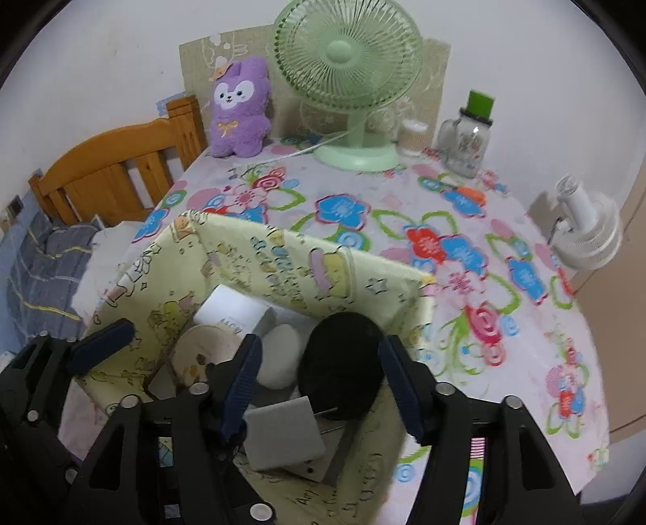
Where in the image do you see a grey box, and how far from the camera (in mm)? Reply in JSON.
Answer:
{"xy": [283, 438], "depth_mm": 117}

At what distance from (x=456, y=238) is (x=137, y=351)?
0.38 metres

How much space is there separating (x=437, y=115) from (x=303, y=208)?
42.3 cm

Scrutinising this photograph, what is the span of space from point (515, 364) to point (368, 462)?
0.21m

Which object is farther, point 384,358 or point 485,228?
point 485,228

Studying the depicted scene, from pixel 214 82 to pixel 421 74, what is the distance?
444 millimetres

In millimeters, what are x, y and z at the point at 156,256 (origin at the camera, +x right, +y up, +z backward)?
(-124, 15, -158)

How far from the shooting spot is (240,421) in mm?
79

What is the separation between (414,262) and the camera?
274mm

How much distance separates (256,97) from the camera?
37.6cm

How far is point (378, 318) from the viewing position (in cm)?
17.6

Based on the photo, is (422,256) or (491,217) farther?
(491,217)

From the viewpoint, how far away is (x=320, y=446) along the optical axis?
11.5 cm

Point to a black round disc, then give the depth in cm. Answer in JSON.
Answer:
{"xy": [341, 362], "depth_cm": 14.6}

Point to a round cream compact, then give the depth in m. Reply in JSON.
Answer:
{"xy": [202, 353], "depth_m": 0.169}

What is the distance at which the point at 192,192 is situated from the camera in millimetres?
372

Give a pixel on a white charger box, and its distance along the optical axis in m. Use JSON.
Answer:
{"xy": [232, 311], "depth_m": 0.194}

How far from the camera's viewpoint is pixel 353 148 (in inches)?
16.68

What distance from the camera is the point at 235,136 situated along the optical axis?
409 millimetres

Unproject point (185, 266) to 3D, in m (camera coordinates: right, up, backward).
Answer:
(-0.114, 0.008, -0.188)

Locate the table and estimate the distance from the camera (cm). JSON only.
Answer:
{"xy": [404, 210], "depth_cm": 33.7}
